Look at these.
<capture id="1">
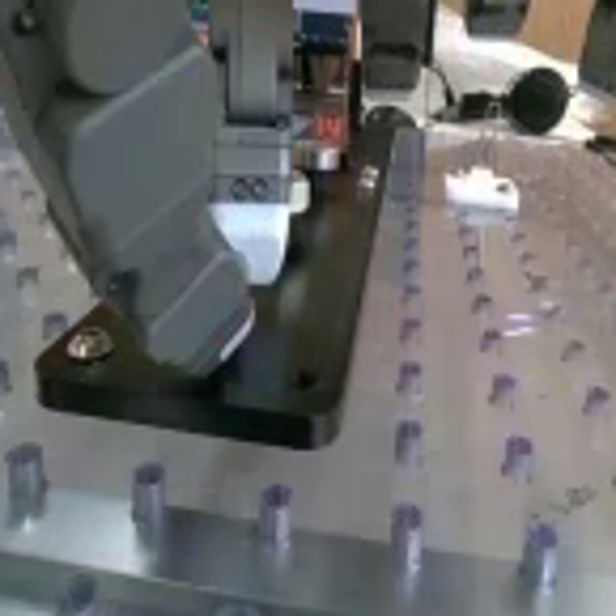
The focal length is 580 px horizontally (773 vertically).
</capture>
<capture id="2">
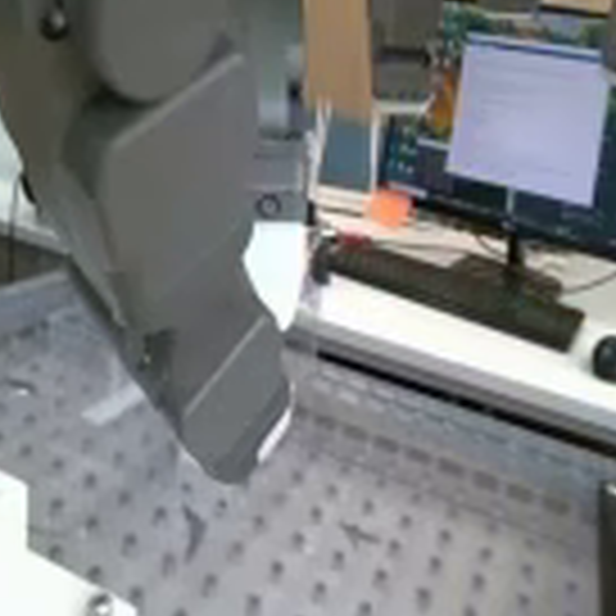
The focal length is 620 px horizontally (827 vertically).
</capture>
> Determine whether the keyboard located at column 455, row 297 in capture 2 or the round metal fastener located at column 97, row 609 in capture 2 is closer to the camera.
The round metal fastener
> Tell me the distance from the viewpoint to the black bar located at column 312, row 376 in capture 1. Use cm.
13.6 cm
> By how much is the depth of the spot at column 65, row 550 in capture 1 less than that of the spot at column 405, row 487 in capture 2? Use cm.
31.7 cm
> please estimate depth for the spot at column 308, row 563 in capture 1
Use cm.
10.2 cm
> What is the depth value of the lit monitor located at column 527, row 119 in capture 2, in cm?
108.1 cm
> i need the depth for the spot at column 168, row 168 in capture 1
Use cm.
8.1 cm
